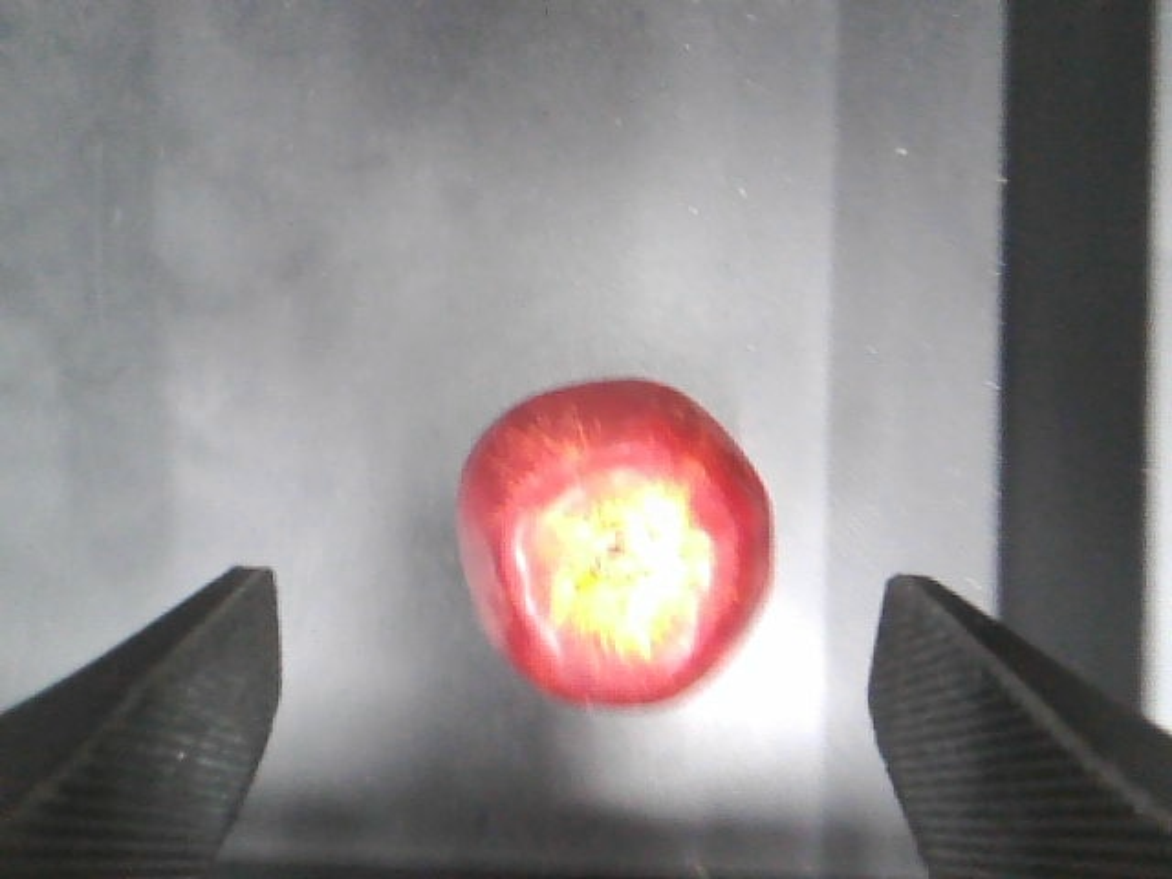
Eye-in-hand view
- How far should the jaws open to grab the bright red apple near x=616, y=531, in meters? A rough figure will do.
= 0.07
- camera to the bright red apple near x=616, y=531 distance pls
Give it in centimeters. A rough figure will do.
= 18
